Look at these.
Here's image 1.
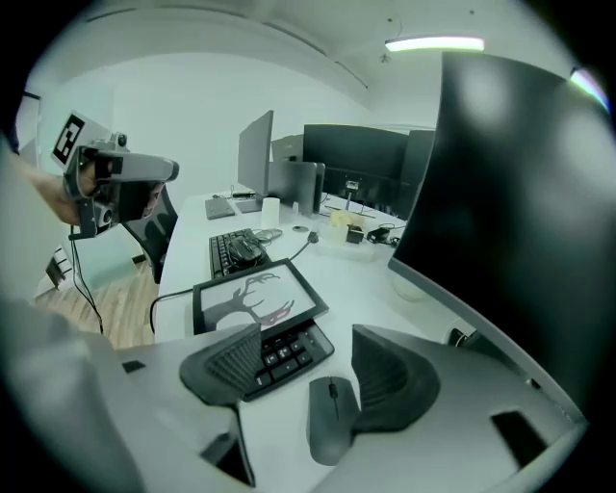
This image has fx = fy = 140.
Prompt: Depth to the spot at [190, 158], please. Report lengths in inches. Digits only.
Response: 45.4

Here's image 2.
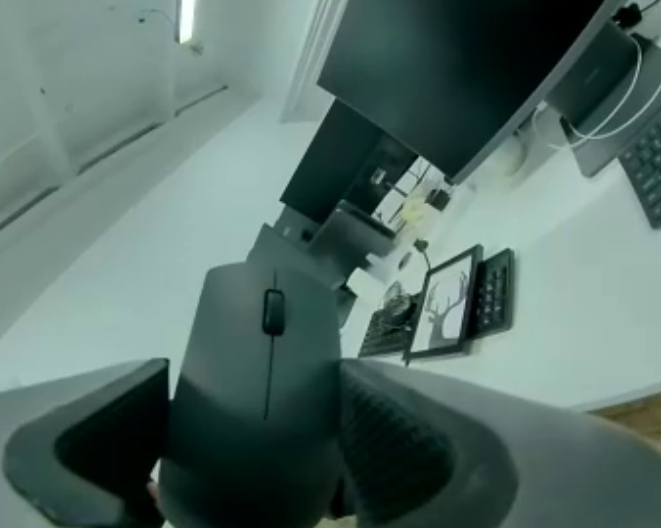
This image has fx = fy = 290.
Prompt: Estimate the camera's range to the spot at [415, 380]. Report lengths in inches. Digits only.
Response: 3.7

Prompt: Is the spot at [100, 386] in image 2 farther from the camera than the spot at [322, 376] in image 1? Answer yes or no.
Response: No

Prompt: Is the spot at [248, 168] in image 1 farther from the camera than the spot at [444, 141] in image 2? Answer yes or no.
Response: Yes

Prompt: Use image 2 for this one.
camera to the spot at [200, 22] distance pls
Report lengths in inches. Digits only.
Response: 95.3

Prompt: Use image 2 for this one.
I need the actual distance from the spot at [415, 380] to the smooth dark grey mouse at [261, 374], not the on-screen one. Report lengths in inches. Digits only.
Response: 2.0

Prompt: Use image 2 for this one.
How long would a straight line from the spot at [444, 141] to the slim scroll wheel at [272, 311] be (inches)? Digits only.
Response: 18.5

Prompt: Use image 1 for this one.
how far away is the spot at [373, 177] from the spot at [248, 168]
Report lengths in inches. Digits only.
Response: 24.7

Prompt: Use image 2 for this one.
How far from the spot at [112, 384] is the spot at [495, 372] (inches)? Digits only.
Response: 17.4

